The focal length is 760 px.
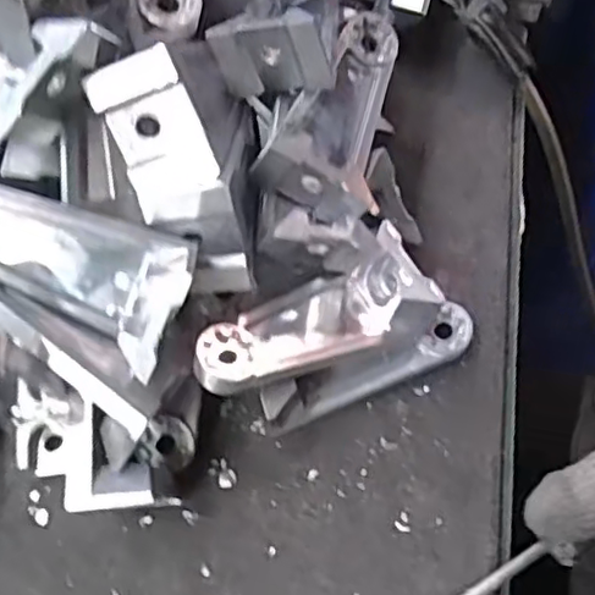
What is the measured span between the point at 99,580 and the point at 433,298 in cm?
17.4

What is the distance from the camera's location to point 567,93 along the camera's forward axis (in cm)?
72.3

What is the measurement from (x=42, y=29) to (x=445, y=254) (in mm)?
194

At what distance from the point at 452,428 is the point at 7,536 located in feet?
0.62

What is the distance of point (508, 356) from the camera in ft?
1.09

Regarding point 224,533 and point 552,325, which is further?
point 552,325

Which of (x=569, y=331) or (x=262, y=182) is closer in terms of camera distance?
(x=262, y=182)

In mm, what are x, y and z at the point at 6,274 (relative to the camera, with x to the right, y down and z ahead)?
(-101, -8, 271)

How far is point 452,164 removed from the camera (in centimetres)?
37.3

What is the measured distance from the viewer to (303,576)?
0.981 ft

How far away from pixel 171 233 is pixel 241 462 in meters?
0.10

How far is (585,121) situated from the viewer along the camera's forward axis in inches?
28.83

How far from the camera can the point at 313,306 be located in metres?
0.32

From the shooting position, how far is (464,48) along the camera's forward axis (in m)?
0.39

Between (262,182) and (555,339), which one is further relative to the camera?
(555,339)

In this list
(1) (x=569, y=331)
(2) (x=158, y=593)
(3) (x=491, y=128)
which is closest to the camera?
(2) (x=158, y=593)

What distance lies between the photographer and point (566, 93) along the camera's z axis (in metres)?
0.72

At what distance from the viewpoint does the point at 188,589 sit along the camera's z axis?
0.979 ft

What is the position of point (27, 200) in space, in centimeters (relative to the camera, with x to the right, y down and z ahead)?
(-9.2, -3.2, 26.5)

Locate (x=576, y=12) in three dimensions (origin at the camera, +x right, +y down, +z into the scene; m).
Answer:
(0.250, -0.254, 0.682)

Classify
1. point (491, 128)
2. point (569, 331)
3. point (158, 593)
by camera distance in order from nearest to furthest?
point (158, 593), point (491, 128), point (569, 331)

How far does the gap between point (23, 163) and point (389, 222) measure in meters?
0.14

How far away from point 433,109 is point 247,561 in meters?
0.23
